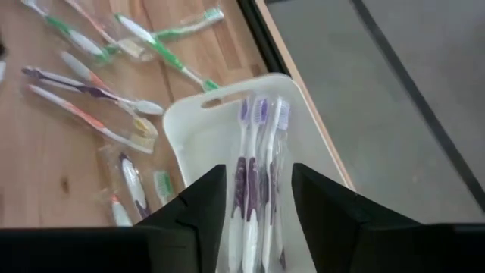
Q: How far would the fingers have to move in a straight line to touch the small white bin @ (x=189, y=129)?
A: 7.1 in
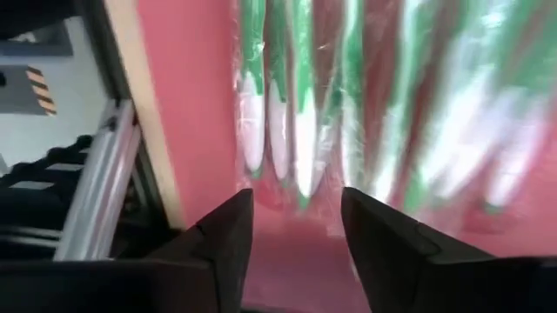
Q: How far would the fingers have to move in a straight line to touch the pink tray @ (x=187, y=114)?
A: 4.0 in
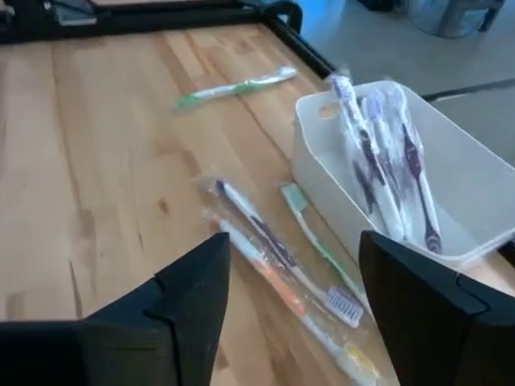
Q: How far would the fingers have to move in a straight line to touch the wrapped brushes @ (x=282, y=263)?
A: 7.6 in
